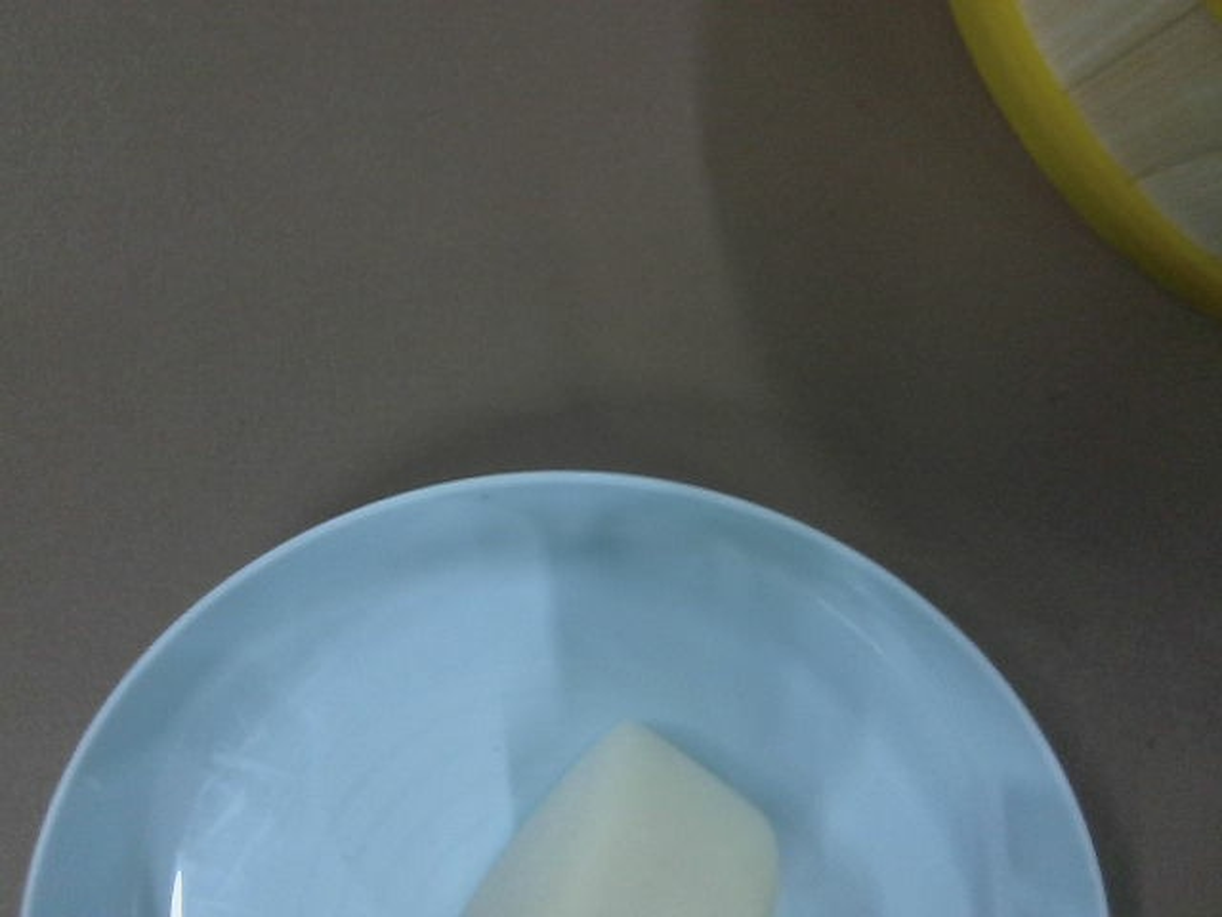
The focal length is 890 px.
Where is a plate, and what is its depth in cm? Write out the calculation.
Position in the image: (333, 744)
Opposite edges: (113, 694), (1012, 694)
Size in the image = 1012 - 113 = 899 px
Actual size ~ 15.0 cm
Distance = focal length * actual size / size in the image = 890 * 15.0 / 899 = 14.8 cm
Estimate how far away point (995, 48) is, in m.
0.144
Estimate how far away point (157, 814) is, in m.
0.159
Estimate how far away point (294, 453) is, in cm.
16.5
